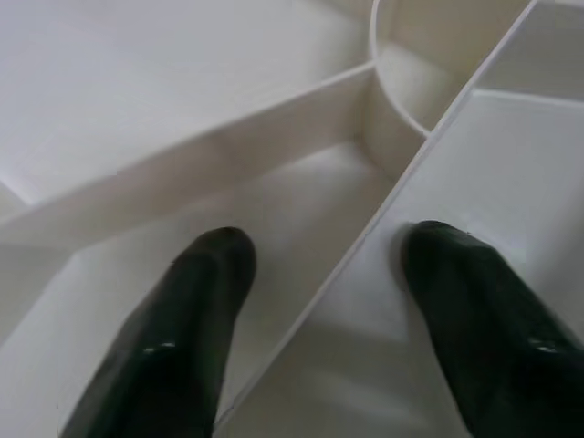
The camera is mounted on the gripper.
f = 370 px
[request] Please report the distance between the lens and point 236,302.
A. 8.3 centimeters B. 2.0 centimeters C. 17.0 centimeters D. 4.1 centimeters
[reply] A. 8.3 centimeters
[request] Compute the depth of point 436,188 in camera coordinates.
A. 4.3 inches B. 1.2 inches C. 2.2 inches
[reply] A. 4.3 inches
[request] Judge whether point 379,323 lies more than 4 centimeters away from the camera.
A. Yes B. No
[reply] A. Yes
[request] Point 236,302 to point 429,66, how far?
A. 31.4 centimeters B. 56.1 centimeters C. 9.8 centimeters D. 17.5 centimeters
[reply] C. 9.8 centimeters
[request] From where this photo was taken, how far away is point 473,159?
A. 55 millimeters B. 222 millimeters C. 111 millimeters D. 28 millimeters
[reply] C. 111 millimeters
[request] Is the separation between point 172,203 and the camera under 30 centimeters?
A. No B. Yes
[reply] B. Yes
